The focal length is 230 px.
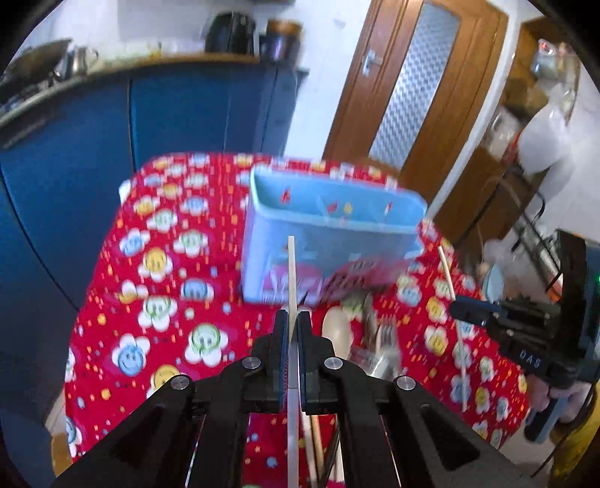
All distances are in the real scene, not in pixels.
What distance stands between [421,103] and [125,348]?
165.2 cm

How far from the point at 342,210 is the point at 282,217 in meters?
0.103

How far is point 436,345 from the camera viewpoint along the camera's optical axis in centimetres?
22.6

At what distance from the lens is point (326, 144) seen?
1.462m

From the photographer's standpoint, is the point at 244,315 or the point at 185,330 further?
the point at 244,315

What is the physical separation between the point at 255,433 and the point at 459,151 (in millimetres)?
1691

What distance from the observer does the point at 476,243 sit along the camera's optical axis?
27.19 inches

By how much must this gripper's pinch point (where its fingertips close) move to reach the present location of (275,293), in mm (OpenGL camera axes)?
(-18, 1, -84)

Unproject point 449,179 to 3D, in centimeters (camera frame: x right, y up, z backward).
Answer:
(104.1, 52.1, -124.4)

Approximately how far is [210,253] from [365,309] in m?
0.183

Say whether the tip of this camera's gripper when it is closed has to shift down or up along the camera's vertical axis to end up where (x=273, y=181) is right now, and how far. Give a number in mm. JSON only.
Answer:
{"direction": "up", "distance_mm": 99}

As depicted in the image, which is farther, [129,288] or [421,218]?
[421,218]

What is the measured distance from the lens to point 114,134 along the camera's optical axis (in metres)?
0.390

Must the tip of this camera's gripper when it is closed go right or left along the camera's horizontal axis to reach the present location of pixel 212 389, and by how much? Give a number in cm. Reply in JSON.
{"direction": "left", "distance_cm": 2.8}

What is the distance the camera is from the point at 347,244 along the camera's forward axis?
0.583 ft

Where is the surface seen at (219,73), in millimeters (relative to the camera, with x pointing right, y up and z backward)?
(-271, 661, -604)

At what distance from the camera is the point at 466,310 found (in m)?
0.163

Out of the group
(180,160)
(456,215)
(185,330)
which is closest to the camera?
(185,330)

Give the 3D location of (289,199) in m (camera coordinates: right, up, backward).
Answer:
(-0.005, 0.053, -0.207)

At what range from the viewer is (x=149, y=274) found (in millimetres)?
214

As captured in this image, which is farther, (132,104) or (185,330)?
(132,104)

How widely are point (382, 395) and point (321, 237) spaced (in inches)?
4.73

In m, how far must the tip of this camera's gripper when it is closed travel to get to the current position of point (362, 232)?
0.084

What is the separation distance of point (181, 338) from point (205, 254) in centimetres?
10.2

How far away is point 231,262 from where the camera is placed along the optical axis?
25.7cm

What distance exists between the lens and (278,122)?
1.274 metres

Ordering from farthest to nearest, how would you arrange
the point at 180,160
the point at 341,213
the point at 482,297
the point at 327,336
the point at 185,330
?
the point at 180,160 > the point at 482,297 > the point at 341,213 > the point at 327,336 > the point at 185,330
